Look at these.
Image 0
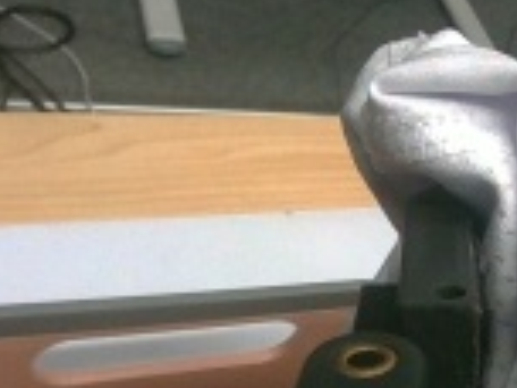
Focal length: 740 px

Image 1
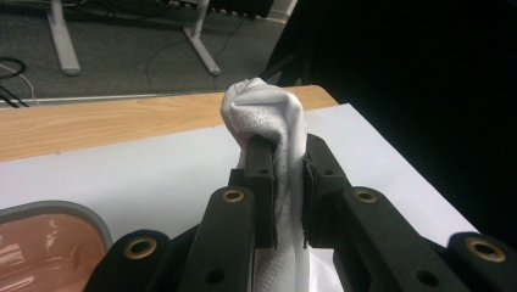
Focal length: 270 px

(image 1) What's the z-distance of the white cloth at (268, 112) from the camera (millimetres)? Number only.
100
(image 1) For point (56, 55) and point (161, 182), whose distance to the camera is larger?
point (56, 55)
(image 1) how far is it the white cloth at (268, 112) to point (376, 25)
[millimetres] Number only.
1215
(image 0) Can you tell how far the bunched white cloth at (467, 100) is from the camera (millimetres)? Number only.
97
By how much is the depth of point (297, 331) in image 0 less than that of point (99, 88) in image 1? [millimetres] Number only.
938
